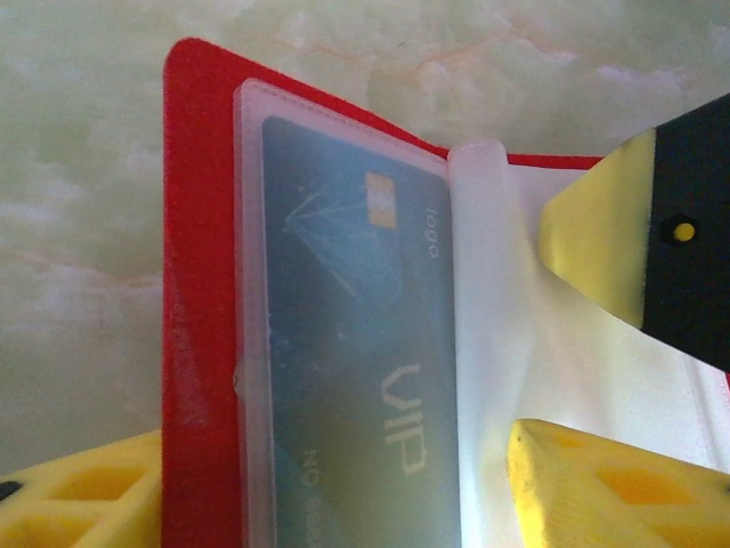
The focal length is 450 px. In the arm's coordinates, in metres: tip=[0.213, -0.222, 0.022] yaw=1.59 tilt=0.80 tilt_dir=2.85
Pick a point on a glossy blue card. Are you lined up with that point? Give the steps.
Glossy blue card: at (355, 344)
Spot straight below the gripper: (370, 413)
Error right in the picture: about -0.008 m
Error up in the picture: about 0.013 m
Picture right, in the arm's axes = (cos(yaw), sin(yaw)) = (cos(1.59), sin(1.59)) = (-0.019, 1.000)
Picture up, in the arm's axes = (-sin(yaw), cos(yaw)) = (-1.000, -0.019)
Move = error right * picture right + error up * picture up = -0.008 * (-0.019, 1.000) + 0.013 * (-1.000, -0.019) = (-0.013, -0.008) m
New position = tip + move = (0.213, -0.222) + (-0.013, -0.008) = (0.200, -0.230) m
Distance to move = sqrt((-0.013)^2 + (-0.008)^2) = 0.015 m
Lined up (within 0.02 m)? 0.015 < 0.02, so yes
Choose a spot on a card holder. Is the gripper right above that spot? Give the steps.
Card holder: at (200, 344)
Spot straight below the gripper: (370, 413)
Error right in the picture: about -0.034 m
Error up in the picture: about 0.012 m
Picture right, in the arm's axes = (cos(yaw), sin(yaw)) = (cos(1.59), sin(1.59)) = (-0.019, 1.000)
Picture up, in the arm's axes = (-sin(yaw), cos(yaw)) = (-1.000, -0.019)
Move = error right * picture right + error up * picture up = -0.034 * (-0.019, 1.000) + 0.012 * (-1.000, -0.019) = (-0.011, -0.034) m
New position = tip + move = (0.213, -0.222) + (-0.011, -0.034) = (0.202, -0.256) m
Distance to move = sqrt((-0.011)^2 + (-0.034)^2) = 0.036 m
Lined up (within 0.02 m)? 0.036 >= 0.02, so no
